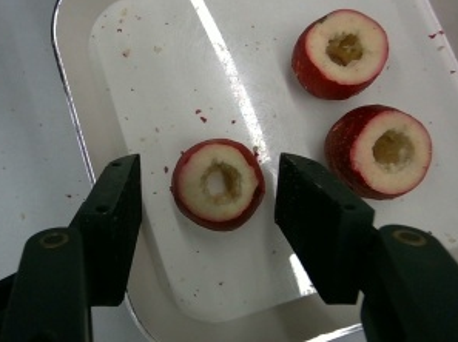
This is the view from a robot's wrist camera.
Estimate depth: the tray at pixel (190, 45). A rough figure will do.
Estimated at 13 cm.
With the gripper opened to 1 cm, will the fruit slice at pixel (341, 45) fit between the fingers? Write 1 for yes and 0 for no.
0
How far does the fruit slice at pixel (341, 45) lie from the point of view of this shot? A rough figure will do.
Maybe 12 cm.
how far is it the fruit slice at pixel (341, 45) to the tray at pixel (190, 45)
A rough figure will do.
It comes to 6 cm.
